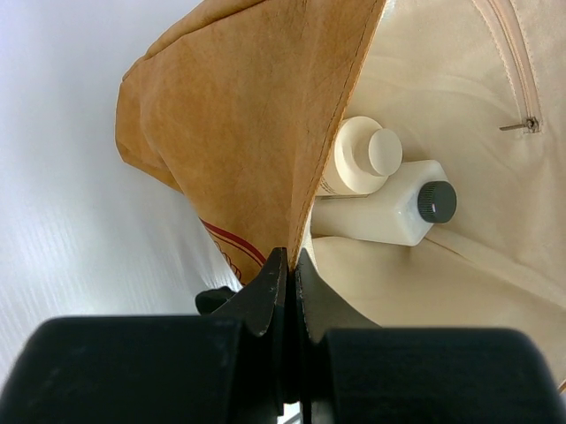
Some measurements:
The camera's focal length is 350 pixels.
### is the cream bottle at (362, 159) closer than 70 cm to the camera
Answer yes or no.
Yes

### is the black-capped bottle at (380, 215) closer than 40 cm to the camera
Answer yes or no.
Yes

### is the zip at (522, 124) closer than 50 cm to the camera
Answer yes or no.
Yes

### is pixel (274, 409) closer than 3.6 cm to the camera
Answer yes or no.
No

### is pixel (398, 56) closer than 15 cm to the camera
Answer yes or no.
No

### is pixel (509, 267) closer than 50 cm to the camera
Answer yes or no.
Yes

